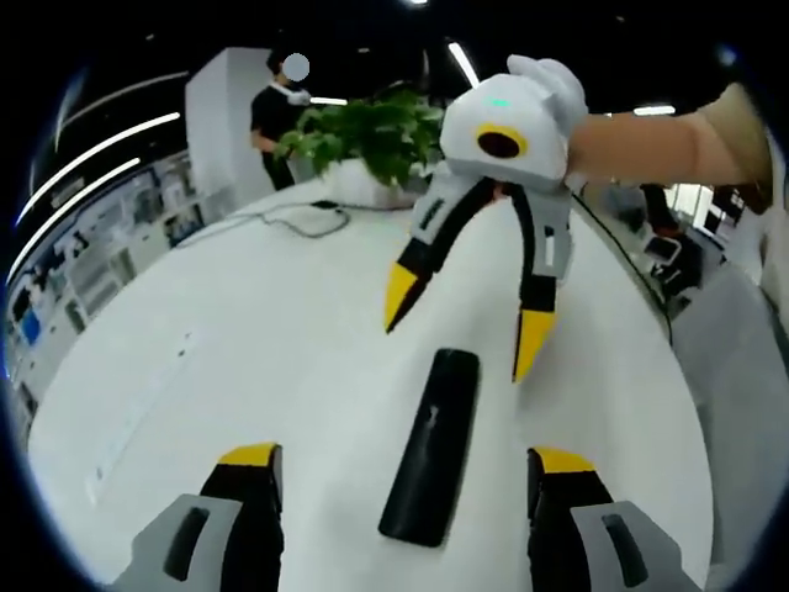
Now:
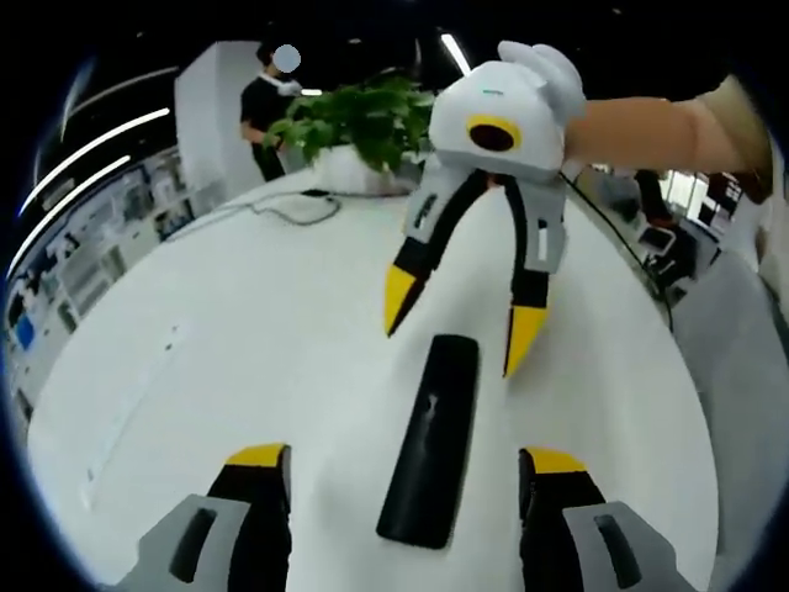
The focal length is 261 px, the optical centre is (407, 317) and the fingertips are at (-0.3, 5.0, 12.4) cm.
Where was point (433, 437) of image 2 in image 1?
[433, 444]
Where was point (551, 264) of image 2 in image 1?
[558, 270]
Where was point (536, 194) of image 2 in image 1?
[542, 203]
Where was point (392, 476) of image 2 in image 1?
[394, 480]
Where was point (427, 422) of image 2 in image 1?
[428, 430]
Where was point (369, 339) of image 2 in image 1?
[374, 349]
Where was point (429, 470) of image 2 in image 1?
[429, 474]
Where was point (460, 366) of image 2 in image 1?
[461, 379]
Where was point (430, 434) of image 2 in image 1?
[431, 441]
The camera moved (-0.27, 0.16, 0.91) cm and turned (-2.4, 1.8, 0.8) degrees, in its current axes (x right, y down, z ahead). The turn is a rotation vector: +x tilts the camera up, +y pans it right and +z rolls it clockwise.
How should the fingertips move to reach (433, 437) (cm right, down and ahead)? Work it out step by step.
In image 1: (433, 444)
Lens distortion: small
Corrected for the turn = (433, 444) rotated by (2.4, -1.8, -0.8) degrees = (426, 430)
Disparity in x = 426 - 433 = -7 px, too small to triangulate
Depth by eye: about 14.7 cm
Right of the camera: about 1.5 cm
Down from the camera: about 7.3 cm
Offset = (right, down, depth) - fingertips = (1.5, 7.3, 14.7) - (-0.3, 5.0, 12.4) = (1.8, 2.3, 2.3) cm
If I closed now, would that point be between the fingertips? no
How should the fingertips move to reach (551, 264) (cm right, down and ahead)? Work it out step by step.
In image 1: (558, 270)
Lens distortion: too large to triangulate
Depth by eye: about 14.3 cm
Right of the camera: about 9.0 cm
Down from the camera: about -3.3 cm
Offset = (right, down, depth) - fingertips = (9.0, -3.3, 14.3) - (-0.3, 5.0, 12.4) = (9.3, -8.3, 1.9) cm
If I closed now, would that point be between the fingertips? no
